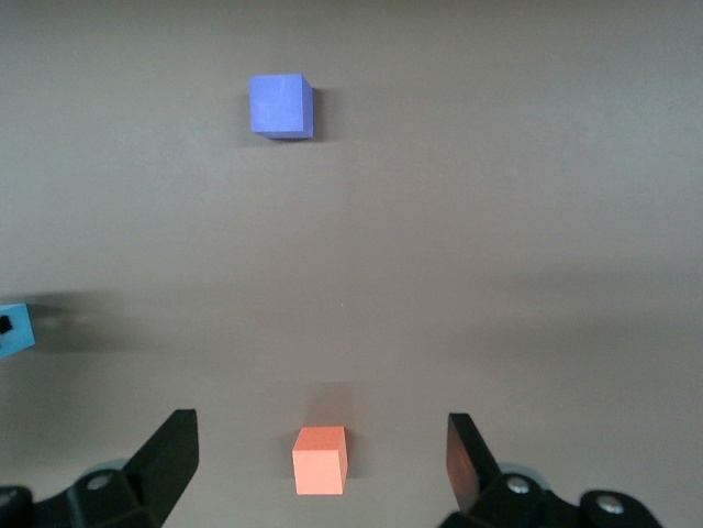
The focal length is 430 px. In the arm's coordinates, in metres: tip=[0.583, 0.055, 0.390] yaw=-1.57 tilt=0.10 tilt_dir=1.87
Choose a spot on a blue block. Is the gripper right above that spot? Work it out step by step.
Blue block: pixel (279, 98)
Spot straight below the gripper: (372, 267)
Gap right in the picture: about -0.099 m
Gap up in the picture: about 0.198 m
Picture right, in the arm's axes = (cos(yaw), sin(yaw)) = (cos(-1.57), sin(-1.57)) = (0.001, -1.000)
Picture up, in the arm's axes = (-sin(yaw), cos(yaw)) = (1.000, 0.001)
Move = gap right * picture right + gap up * picture up = -0.099 * (0.001, -1.000) + 0.198 * (1.000, 0.001) = (0.198, 0.099) m
New position = tip + move = (0.583, 0.055) + (0.198, 0.099) = (0.781, 0.154) m
Length of the move = sqrt(0.198^2 + 0.099^2) = 0.221 m
Lined up (within 0.02 m)? 0.221 >= 0.02, so no
